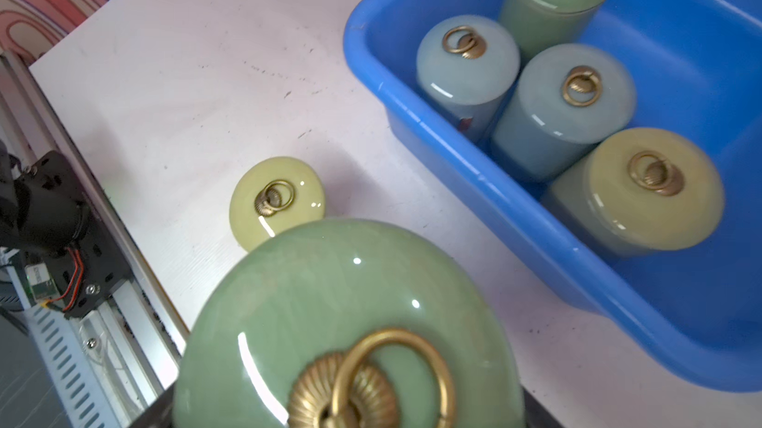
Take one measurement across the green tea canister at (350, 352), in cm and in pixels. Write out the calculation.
Physical span ≈ 7.2 cm
Endpoints: (184, 352), (512, 352)
Span in pixels = 512 - 184 = 328 px
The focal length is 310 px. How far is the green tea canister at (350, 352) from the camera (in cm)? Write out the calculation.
Depth = focal length × physical span / span in pixels = 310 × 7.2 / 328 = 6.8 cm
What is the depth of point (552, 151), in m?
0.246
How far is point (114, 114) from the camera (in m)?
0.404
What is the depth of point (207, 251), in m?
0.336
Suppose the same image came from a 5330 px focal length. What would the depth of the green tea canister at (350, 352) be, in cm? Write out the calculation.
Depth = focal length × physical span / span in pixels = 5330 × 7.2 / 328 = 117.0 cm
